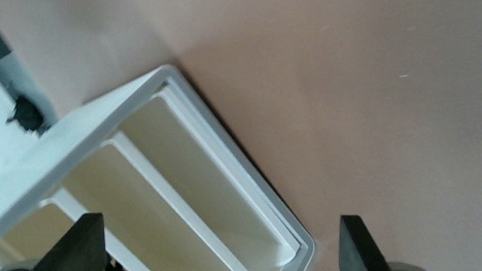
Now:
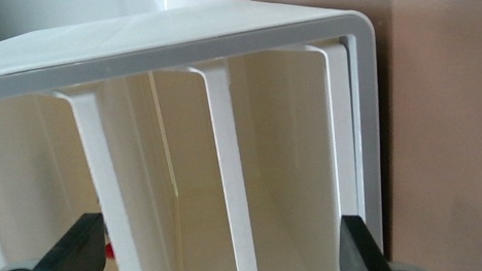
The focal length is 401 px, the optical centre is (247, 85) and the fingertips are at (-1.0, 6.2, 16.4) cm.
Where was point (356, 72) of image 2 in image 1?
[185, 96]
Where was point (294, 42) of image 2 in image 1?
[142, 100]
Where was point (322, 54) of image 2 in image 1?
[160, 96]
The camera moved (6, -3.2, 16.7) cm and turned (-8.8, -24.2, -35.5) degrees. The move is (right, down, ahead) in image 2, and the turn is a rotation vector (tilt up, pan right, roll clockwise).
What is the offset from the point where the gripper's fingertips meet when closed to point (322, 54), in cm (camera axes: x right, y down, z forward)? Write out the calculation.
Match in image 1: (160, 96)
Lens distortion: small
Corrected for the turn = (160, 96) rotated by (8.8, 24.2, 35.5) degrees = (351, 36)
Parallax in x = 351 − 322 = 29 px
Pixels from centre = 351 − 247 = 104 px
Depth = (focal length × move right − pixels from centre × move ahead) / parallax = (401 × 6 − 104 × 16.7) / 29 = (2406 − 1736.8) / 29 = 669.2 / 29 = 23.1 cm
Right of the camera = (x − centre x) × depth / focal length = (322 − 247) × 23.1 / 401 = 4.3 cm
Down from the camera = (y − centre y) × depth / focal length = (54 − 85) × 23.1 / 401 = -1.8 cm
From the fingertips = (right, down, depth) − fingertips = (4.3, -1.8, 23.1) − (-1.0, 6.2, 16.4) = (5.3, -8.0, 6.7) cm
Between the fingers? no
